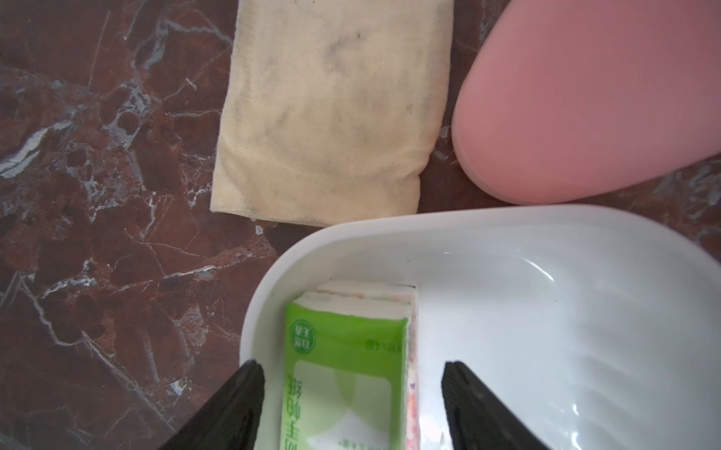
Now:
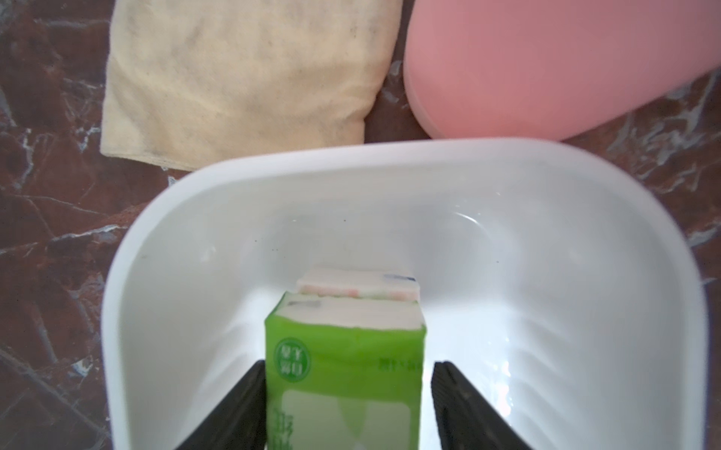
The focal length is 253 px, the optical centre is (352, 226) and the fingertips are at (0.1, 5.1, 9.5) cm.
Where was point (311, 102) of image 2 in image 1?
[374, 164]
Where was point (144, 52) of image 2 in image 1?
[245, 132]
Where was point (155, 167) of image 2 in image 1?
[246, 218]
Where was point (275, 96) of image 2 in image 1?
[345, 161]
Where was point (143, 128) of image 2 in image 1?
[243, 190]
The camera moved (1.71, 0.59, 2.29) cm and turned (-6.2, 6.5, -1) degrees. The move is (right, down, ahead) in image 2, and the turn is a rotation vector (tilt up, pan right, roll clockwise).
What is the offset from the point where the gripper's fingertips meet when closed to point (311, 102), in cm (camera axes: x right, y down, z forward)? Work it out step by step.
In image 1: (374, 164)
Lens distortion: small
With the camera's turn undone = (374, 164) rotated by (6.2, -6.5, 1) degrees = (347, 134)
Shift in x = 347 − 311 = 36 px
Pixels from centre = 347 − 352 = -5 px
Depth = (focal length × move right − pixels from centre × move ahead) ÷ shift = (253 × 1.71 − (-5) × 2.29) ÷ 36 = (432.63 − (-11.45)) ÷ 36 = 444.08 ÷ 36 = 12.3 cm
Right of the camera ≈ -2.0 cm
Down from the camera ≈ -5.6 cm
Offset = (right, down, depth) − fingertips = (-2.0, -5.6, 12.3) − (0.1, 5.1, 9.5) = (-2.1, -10.7, 2.8) cm
If I closed now, would that point be between the fingertips? no
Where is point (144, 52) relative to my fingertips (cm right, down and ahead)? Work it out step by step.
In image 1: (245, 132)
Lens distortion: small
With the camera's turn undone = (245, 132) rotated by (6.2, -6.5, 1) degrees = (205, 90)
Shift in x = 205 − 144 = 61 px
Pixels from centre = 205 − 352 = -147 px
Depth = (focal length × move right − pixels from centre × move ahead) ÷ shift = (253 × 1.71 − (-147) × 2.29) ÷ 61 = (432.63 − (-336.63)) ÷ 61 = 769.26 ÷ 61 = 12.6 cm
Right of the camera ≈ -10.3 cm
Down from the camera ≈ -8.1 cm
Offset = (right, down, depth) − fingertips = (-10.3, -8.1, 12.6) − (0.1, 5.1, 9.5) = (-10.4, -13.2, 3.1) cm
If I closed now, would that point be between the fingertips? no
